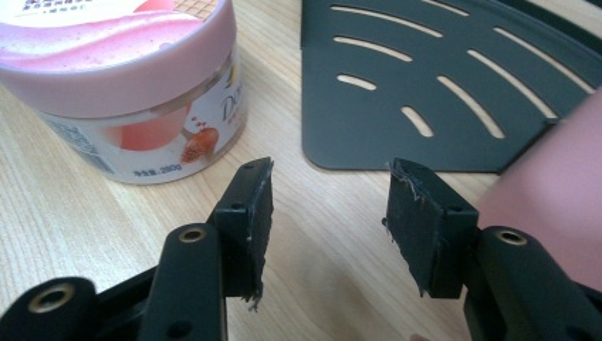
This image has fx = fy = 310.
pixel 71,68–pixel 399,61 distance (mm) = 184
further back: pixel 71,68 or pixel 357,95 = pixel 357,95
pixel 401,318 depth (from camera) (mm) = 123
